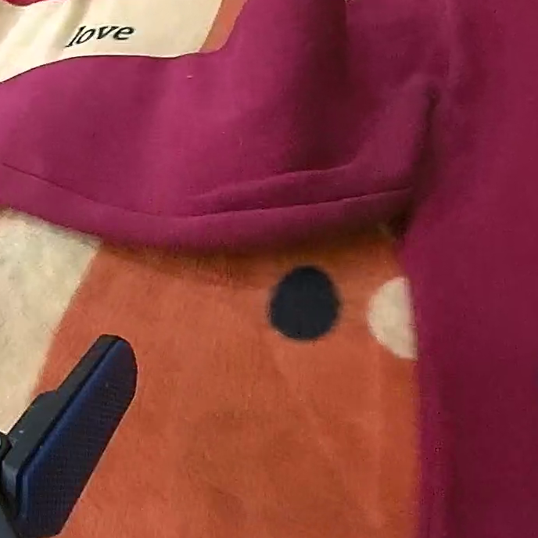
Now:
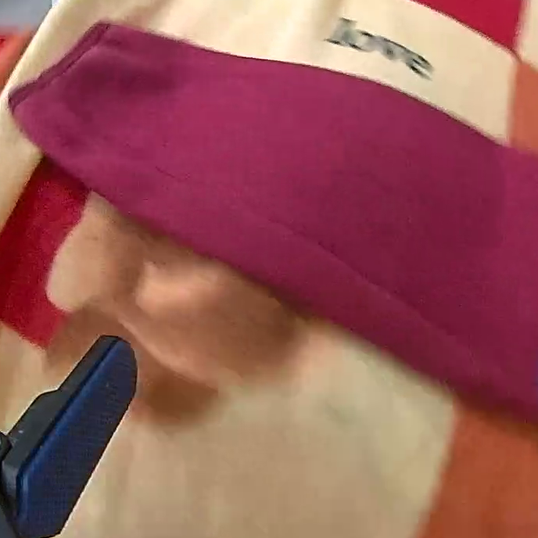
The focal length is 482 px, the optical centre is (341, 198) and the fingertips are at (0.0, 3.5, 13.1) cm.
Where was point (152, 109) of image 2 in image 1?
out of view
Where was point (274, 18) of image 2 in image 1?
[38, 47]
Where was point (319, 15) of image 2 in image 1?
[62, 32]
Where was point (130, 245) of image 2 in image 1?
out of view
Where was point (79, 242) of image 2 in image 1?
out of view
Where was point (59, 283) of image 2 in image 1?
out of view
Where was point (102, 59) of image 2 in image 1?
out of view
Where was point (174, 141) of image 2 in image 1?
out of view
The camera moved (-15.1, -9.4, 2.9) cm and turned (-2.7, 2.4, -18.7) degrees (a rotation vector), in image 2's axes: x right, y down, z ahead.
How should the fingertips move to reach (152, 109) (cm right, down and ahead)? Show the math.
Match in image 1: out of view, so can't triangulate
Depth by eye: about 18.3 cm
Right of the camera: about -7.7 cm
Down from the camera: about -3.7 cm
Offset = (right, down, depth) - fingertips = (-7.7, -3.7, 18.3) - (0.0, 3.5, 13.1) = (-7.7, -7.2, 5.2) cm
If I closed now, would that point be between the fingertips? no
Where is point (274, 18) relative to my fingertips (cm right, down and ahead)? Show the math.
Match in image 1: (38, 47)
Lens distortion: too large to triangulate
Depth by eye: about 24.2 cm
Right of the camera: about -3.5 cm
Down from the camera: about -9.6 cm
Offset = (right, down, depth) - fingertips = (-3.5, -9.6, 24.2) - (0.0, 3.5, 13.1) = (-3.5, -13.1, 11.1) cm
If I closed now, would that point be between the fingertips? no
